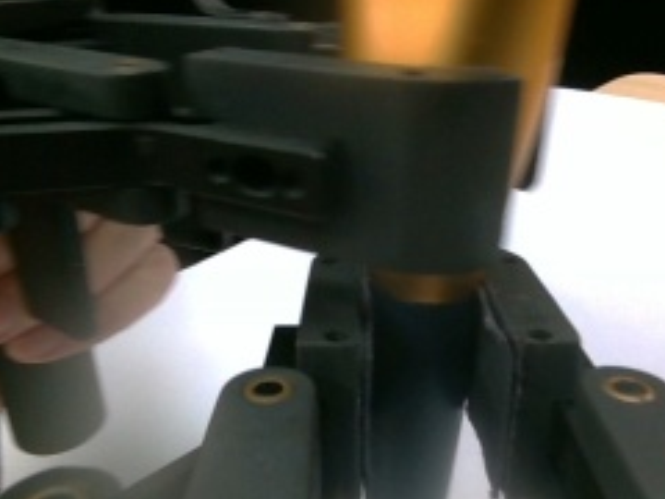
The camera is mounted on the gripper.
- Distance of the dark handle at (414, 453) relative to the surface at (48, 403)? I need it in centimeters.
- 10.3 centimetres.
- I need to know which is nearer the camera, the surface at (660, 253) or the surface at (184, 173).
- The surface at (184, 173).
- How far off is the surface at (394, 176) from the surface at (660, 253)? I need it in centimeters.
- 30.1 centimetres.
